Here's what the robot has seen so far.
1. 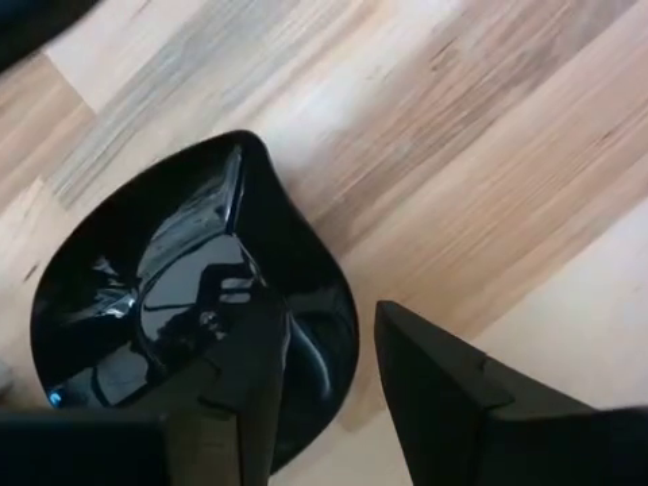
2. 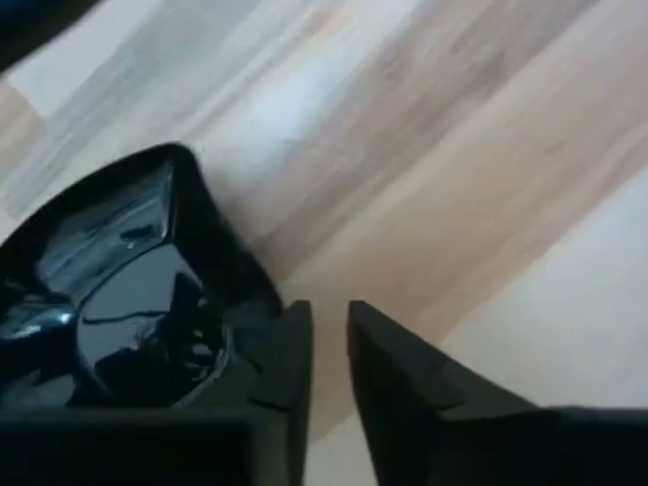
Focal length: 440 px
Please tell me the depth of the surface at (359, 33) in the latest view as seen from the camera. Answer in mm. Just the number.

129

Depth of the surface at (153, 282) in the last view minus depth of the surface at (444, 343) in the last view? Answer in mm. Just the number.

-35

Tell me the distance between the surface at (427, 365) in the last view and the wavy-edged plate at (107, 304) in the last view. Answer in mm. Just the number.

72

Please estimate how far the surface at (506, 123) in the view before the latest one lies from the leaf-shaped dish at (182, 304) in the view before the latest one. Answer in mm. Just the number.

105

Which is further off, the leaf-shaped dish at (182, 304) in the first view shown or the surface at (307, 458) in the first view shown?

surface at (307, 458) in the first view shown

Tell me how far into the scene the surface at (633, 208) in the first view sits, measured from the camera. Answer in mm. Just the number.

132

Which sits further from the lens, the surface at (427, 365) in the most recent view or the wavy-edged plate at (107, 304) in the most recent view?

wavy-edged plate at (107, 304) in the most recent view

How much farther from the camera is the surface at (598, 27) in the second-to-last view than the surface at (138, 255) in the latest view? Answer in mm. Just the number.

32

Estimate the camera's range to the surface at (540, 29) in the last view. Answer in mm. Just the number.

130

